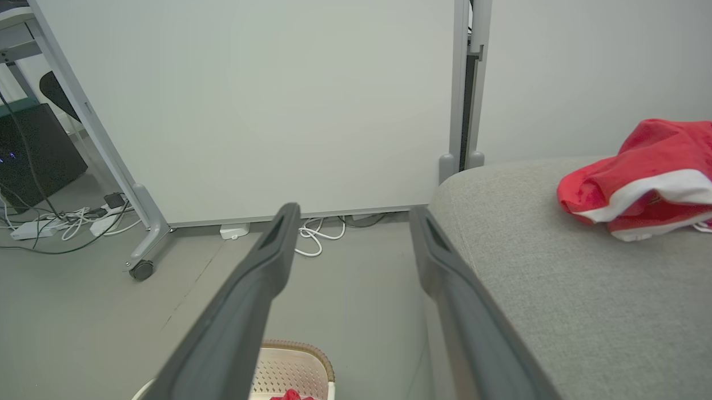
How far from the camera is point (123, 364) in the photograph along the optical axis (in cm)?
61.8

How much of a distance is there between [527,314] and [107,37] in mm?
971

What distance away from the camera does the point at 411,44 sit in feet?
1.990

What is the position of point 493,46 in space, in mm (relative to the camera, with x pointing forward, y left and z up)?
(592, -296, 333)

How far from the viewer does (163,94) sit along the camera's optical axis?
70.3 cm

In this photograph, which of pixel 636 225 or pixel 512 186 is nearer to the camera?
pixel 636 225

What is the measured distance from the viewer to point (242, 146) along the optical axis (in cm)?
77.1

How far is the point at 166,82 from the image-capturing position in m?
0.686

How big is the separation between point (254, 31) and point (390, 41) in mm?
302

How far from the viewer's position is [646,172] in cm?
22.2

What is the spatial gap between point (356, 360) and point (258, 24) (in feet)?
2.440

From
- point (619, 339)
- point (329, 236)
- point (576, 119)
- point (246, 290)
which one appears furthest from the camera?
point (329, 236)

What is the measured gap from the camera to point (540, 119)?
67.2 centimetres

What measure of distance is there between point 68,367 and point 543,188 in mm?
1050

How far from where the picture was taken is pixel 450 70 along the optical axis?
630 millimetres

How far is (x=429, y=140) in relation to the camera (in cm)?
72.7

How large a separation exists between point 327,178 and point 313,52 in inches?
12.98

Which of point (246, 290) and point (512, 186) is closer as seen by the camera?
point (246, 290)

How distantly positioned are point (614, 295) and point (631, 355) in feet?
0.170

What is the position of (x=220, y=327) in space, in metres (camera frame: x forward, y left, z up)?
(0.061, 0.030, -0.028)

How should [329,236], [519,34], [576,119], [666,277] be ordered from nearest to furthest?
[666,277]
[519,34]
[576,119]
[329,236]

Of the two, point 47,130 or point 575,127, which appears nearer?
point 575,127

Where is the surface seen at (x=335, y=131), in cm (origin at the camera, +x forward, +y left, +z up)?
(73.1, 5.5, 17.9)
